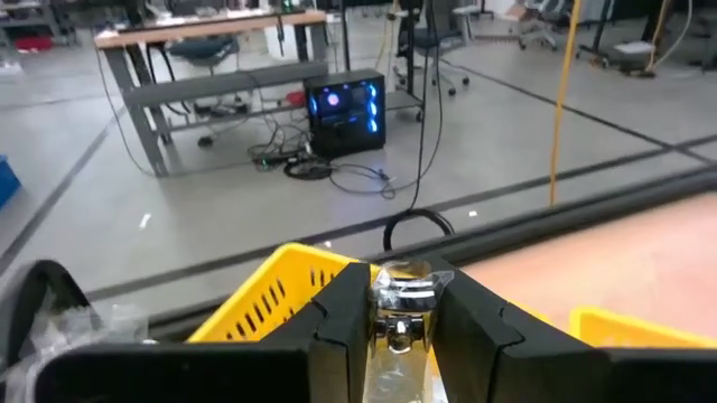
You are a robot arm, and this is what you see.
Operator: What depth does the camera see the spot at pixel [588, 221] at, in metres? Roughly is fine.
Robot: 0.30
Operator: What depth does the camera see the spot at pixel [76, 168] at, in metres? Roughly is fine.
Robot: 2.50
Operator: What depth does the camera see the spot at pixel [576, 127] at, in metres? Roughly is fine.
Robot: 2.57
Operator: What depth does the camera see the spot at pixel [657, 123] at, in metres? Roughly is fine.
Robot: 2.52
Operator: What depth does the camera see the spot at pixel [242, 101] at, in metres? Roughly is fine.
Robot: 2.70
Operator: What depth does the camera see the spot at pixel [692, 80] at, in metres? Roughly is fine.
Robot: 3.19
